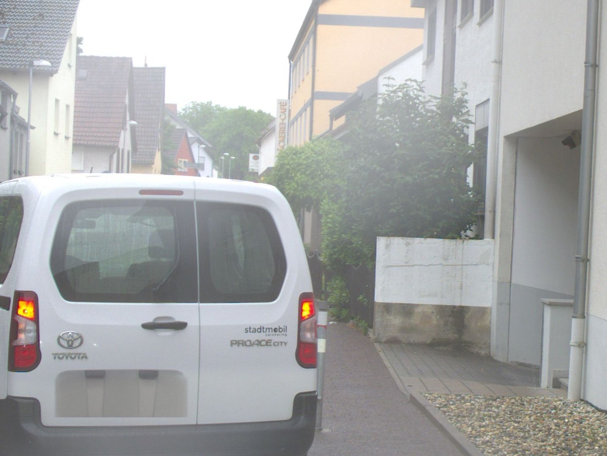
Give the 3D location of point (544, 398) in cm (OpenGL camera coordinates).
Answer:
(224, -158, -1358)

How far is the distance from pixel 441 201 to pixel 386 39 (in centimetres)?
3484

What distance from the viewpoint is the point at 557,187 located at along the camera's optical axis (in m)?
18.3

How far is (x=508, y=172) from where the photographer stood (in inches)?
741

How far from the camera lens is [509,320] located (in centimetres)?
1836

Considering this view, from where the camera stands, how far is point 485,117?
2165 cm

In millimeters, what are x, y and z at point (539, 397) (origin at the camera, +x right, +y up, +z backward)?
(2209, -1576, -13671)

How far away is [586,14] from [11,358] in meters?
8.23

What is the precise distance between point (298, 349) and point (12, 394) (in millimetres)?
1491

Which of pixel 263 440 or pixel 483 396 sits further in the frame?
pixel 483 396

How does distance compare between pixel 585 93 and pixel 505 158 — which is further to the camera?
pixel 505 158

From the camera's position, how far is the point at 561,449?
1022 cm

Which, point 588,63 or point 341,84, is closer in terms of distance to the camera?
point 588,63

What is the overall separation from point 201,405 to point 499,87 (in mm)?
13363

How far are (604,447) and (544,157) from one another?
28.1ft

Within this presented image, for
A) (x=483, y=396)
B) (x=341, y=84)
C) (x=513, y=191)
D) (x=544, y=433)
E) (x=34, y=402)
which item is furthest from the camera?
(x=341, y=84)

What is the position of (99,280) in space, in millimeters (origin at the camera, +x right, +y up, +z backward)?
(-1045, -269, -7454)

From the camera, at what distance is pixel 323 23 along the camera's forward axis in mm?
57984

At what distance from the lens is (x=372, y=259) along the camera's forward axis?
2148cm

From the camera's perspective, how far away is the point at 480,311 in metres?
18.7

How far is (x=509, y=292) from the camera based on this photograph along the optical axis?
18352 mm

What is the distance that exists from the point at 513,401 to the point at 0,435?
6.29 metres

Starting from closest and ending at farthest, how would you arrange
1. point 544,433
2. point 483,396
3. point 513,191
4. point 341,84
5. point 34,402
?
point 34,402, point 544,433, point 483,396, point 513,191, point 341,84
